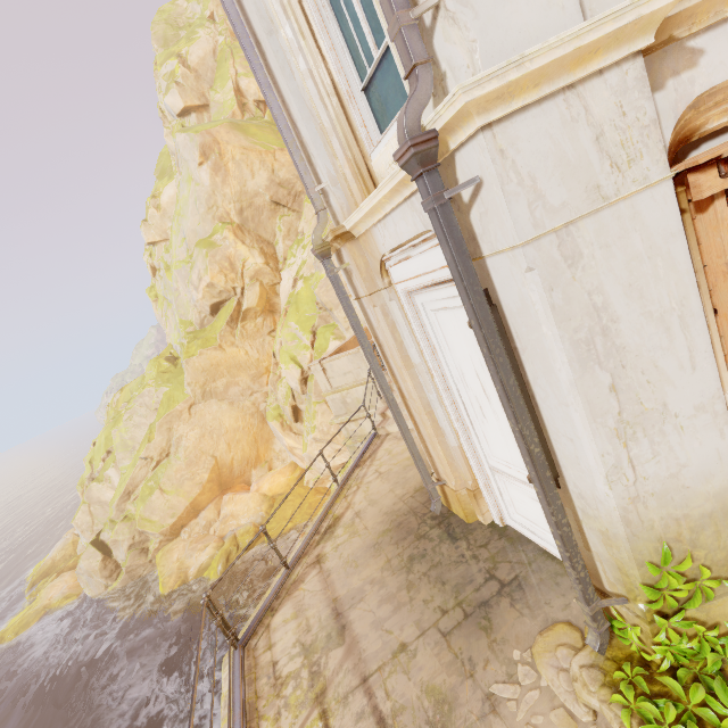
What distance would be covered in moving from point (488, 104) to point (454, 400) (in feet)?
11.4

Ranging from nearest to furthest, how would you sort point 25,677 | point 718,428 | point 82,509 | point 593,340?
1. point 593,340
2. point 718,428
3. point 25,677
4. point 82,509

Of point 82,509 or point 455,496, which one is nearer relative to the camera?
point 455,496

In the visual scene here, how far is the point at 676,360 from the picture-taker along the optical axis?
2.50 m

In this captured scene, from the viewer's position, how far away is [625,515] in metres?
2.75

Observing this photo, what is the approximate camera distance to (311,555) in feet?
21.5

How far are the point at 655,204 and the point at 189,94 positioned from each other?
121 feet

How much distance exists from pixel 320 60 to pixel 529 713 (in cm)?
681

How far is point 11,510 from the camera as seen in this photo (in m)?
79.1

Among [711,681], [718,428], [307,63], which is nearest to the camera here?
[718,428]

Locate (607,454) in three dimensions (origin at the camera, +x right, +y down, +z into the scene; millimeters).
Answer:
(1769, 656, 2639)

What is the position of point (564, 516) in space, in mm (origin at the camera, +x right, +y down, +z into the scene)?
(1615, 1231, 2928)

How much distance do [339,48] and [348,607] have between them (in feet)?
23.0

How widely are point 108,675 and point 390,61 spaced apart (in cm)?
2834

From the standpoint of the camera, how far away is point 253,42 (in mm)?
4707

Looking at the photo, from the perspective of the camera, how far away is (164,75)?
29.9 m

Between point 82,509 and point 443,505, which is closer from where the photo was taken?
point 443,505

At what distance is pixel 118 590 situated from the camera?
2539cm

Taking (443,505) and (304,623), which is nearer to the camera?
(304,623)

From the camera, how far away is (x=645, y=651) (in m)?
3.12

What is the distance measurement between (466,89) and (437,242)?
1497 mm

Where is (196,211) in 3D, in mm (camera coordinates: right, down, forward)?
(-10537, -9608, 22859)

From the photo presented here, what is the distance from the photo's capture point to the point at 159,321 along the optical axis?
33219 mm
